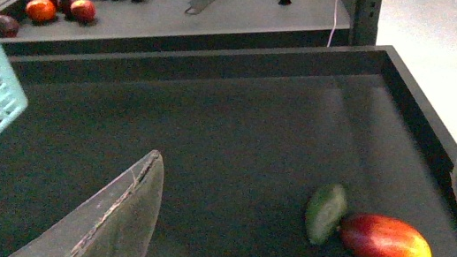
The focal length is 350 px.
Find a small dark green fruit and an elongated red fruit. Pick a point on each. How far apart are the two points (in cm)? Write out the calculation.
Small dark green fruit: at (324, 212), depth ≈ 50.5 cm
Elongated red fruit: at (386, 240), depth ≈ 46.0 cm
Gap in the image plane ≈ 7.9 cm
Depth gap = 50.5 − 46.0 = 4.5 cm
Straight-line distance = √(gap in the image plane² + depth gap²) = √(7.9² + 4.5²) = 9.1 cm
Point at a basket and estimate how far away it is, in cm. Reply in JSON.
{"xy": [6, 93], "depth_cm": 42.8}
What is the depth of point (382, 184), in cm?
60.3
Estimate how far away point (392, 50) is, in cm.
87.3
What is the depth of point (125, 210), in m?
0.077
